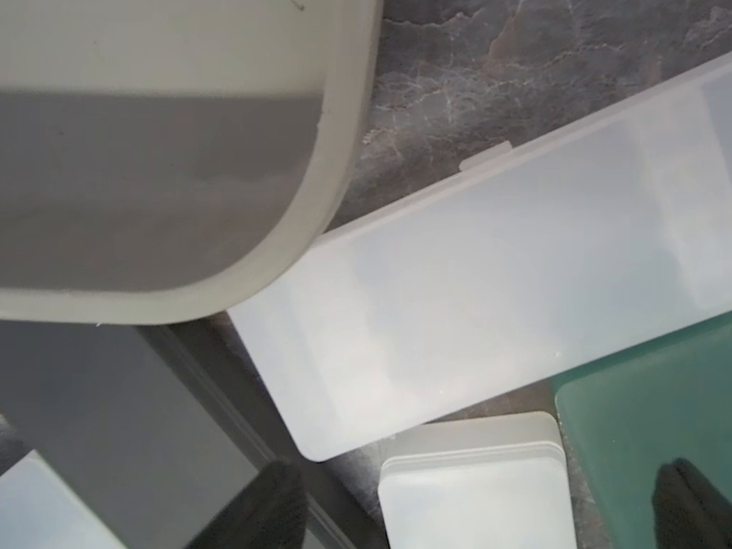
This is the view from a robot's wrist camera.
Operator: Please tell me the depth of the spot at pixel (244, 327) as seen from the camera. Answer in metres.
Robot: 0.173
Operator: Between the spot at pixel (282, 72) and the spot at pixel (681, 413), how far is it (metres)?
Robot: 0.169
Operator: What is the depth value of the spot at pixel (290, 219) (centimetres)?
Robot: 11.4
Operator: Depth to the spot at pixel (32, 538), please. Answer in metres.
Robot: 0.227
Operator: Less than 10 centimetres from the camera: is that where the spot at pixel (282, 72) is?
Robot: No.
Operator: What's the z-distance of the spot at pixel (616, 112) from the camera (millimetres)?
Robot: 121
